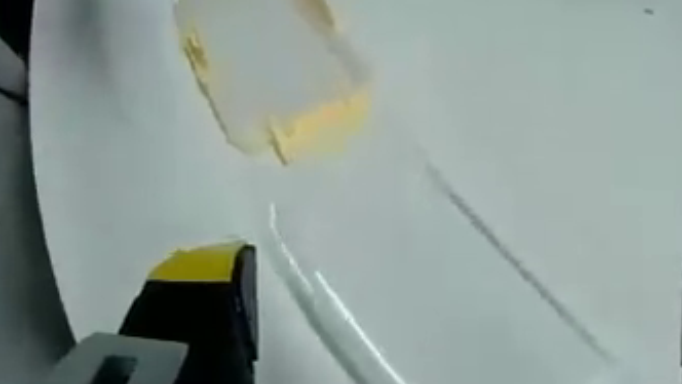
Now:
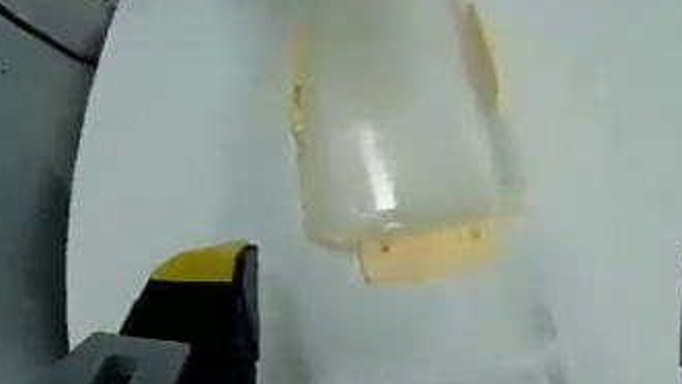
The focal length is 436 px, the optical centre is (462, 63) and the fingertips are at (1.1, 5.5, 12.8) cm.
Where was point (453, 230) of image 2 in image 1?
[332, 104]
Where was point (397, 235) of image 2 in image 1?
[295, 119]
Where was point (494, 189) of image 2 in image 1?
[351, 78]
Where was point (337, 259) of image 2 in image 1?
[259, 158]
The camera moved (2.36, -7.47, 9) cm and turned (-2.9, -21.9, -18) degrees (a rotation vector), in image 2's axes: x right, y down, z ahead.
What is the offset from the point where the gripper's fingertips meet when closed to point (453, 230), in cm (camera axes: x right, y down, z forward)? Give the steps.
In image 1: (332, 104)
Lens distortion: small
Corrected for the turn = (332, 104) rotated by (2.9, 21.9, 18) degrees = (497, 66)
Parallax in y = 66 - 230 = -164 px
Pixels from centre = 66 - 63 = 3 px
Depth = (focal length * move down - pixels from centre * move ahead) / parallax = (436 * (-7.47) - 3 * 9) / (-164) = (-3256.92 - 27) / (-164) = -3283.92 / (-164) = 20.0 cm
Right of the camera: about -0.4 cm
Down from the camera: about 8.1 cm
Offset = (right, down, depth) - fingertips = (-0.4, 8.1, 20.0) - (1.1, 5.5, 12.8) = (-1.5, 2.6, 7.2) cm
Between the fingers? no
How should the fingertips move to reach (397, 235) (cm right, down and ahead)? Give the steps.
In image 1: (295, 119)
Lens distortion: small
Corrected for the turn = (295, 119) rotated by (2.9, 21.9, 18) degrees = (462, 68)
Parallax in y = 68 - 235 = -167 px
Pixels from centre = 68 - 63 = 5 px
Depth = (focal length * move down - pixels from centre * move ahead) / parallax = (436 * (-7.47) - 5 * 9) / (-167) = (-3256.92 - 45) / (-167) = -3301.92 / (-167) = 19.8 cm
Right of the camera: about -3.1 cm
Down from the camera: about 8.3 cm
Offset = (right, down, depth) - fingertips = (-3.1, 8.3, 19.8) - (1.1, 5.5, 12.8) = (-4.2, 2.8, 7.0) cm
Between the fingers? no
